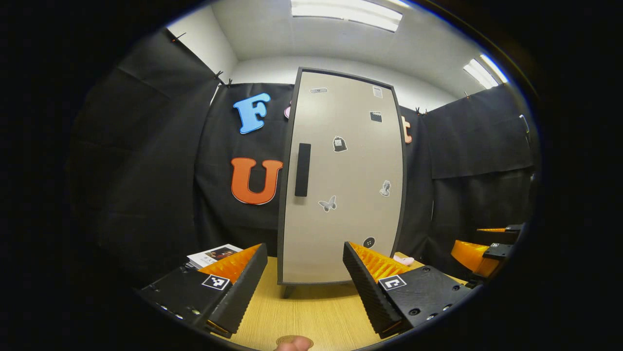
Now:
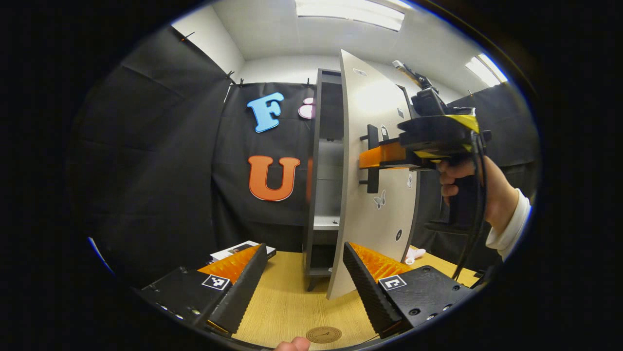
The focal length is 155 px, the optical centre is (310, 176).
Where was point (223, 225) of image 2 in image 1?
[206, 228]
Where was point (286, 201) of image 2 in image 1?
[268, 205]
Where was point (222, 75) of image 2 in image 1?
[211, 75]
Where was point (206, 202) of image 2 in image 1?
[189, 203]
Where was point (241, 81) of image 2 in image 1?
[230, 81]
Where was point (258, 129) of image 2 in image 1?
[242, 131]
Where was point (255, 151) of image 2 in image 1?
[238, 153]
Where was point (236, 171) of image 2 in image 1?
[219, 173]
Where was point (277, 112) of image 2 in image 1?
[263, 113]
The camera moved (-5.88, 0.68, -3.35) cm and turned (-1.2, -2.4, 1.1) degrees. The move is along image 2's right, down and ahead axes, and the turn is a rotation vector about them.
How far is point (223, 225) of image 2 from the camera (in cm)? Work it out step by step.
Same point in image 1: (206, 228)
Lens distortion: too large to triangulate
Estimated depth: about 82.6 cm
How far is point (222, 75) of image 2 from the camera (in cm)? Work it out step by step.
Same point in image 1: (211, 75)
Lens distortion: too large to triangulate
Estimated depth: about 75.3 cm
